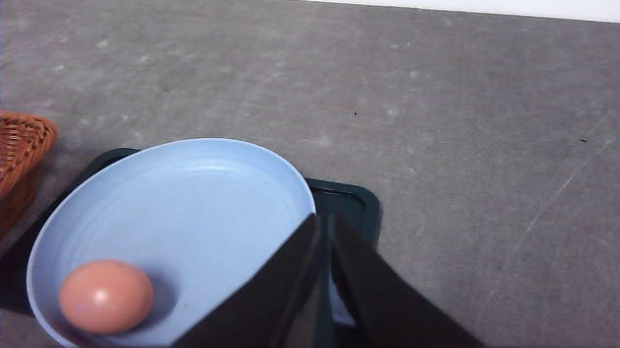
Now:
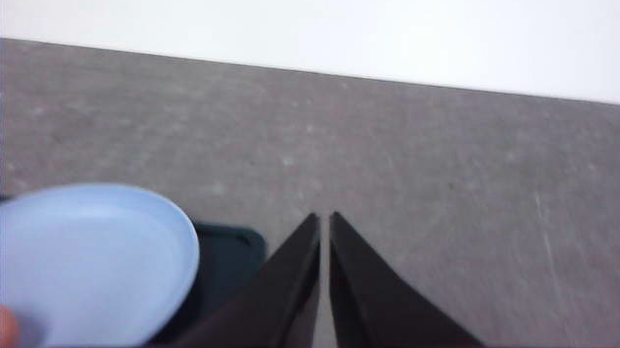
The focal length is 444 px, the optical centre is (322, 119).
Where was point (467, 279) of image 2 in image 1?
[611, 251]
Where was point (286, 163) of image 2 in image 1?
[391, 113]
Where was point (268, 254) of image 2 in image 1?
[383, 216]
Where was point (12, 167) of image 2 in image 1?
[126, 118]
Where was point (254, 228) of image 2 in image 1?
[365, 185]
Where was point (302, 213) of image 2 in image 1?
[414, 170]
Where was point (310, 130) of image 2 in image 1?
[414, 76]
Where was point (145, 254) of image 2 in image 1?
[261, 211]
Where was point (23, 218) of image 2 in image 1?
[144, 172]
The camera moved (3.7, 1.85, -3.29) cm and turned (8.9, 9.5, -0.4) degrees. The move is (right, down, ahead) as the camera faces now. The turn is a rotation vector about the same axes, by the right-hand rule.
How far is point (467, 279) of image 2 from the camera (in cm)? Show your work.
In image 1: (611, 251)
Lens distortion: small
Corrected for the turn = (611, 251) rotated by (-8.9, -9.5, 0.4) degrees = (527, 316)
Disparity in x = 527 - 467 = 60 px
Pixels from centre = 527 - 322 = 205 px
Depth = (focal length * move right - pixels from centre * move ahead) / disparity = (444 * 3.7 - 205 * (-3.29)) / 60 = (1642.8 - (-674.45)) / 60 = 2317.25 / 60 = 38.6 cm
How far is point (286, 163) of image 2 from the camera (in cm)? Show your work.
In image 1: (391, 113)
Lens distortion: small
Corrected for the turn = (391, 113) rotated by (-8.9, -9.5, 0.4) degrees = (317, 182)
Disparity in x = 317 - 286 = 31 px
Pixels from centre = 317 - 322 = -5 px
Depth = (focal length * move right - pixels from centre * move ahead) / disparity = (444 * 3.7 - (-5) * (-3.29)) / 31 = (1642.8 - 16.45) / 31 = 1626.35 / 31 = 52.5 cm
